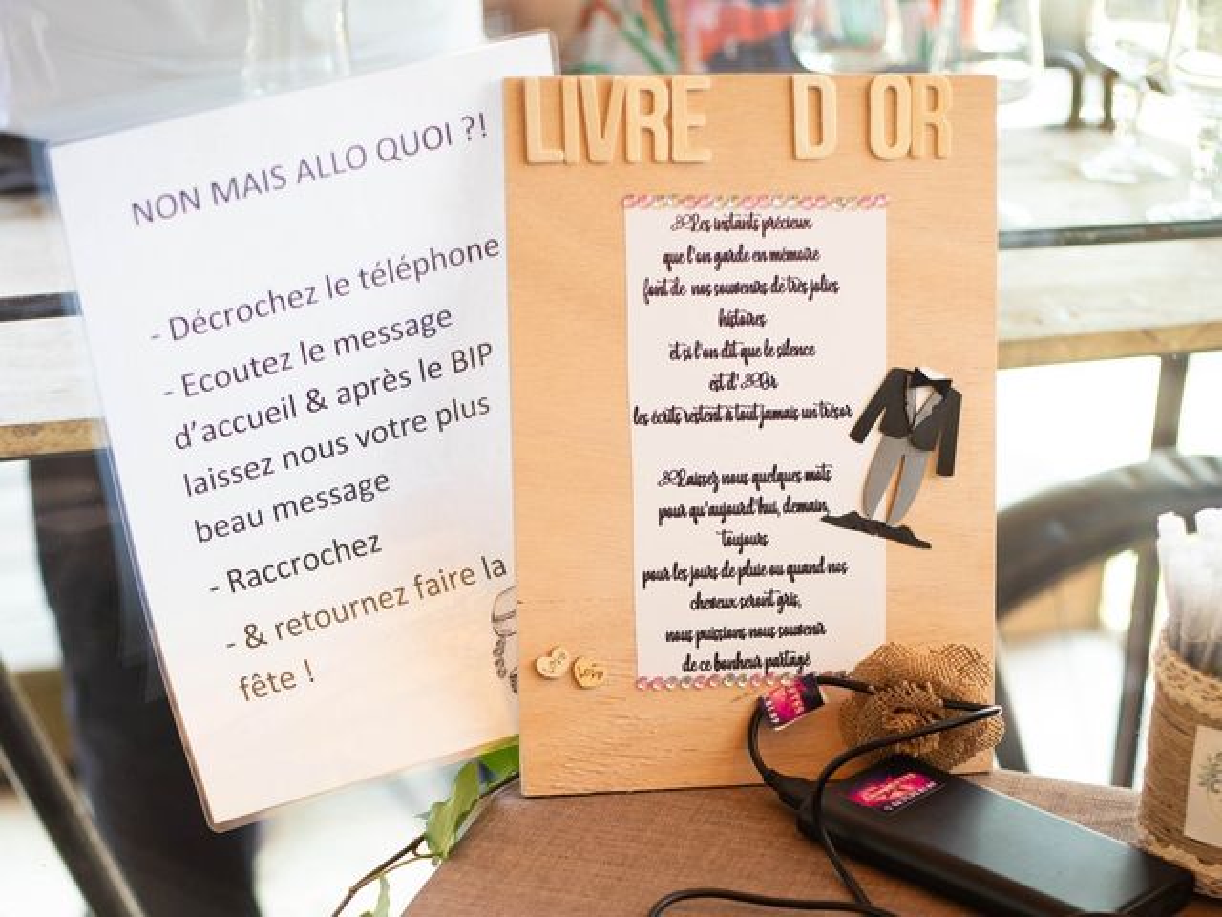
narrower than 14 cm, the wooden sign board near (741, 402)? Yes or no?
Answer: no
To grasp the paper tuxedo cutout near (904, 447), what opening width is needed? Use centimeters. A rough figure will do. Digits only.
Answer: 4
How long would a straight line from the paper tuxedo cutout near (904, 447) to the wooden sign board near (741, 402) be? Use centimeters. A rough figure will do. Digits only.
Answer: 7
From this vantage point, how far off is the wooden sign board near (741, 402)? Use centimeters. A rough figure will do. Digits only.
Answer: 85
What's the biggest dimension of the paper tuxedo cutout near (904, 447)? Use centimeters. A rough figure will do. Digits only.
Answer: 7
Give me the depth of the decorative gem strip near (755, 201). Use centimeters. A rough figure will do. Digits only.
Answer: 84
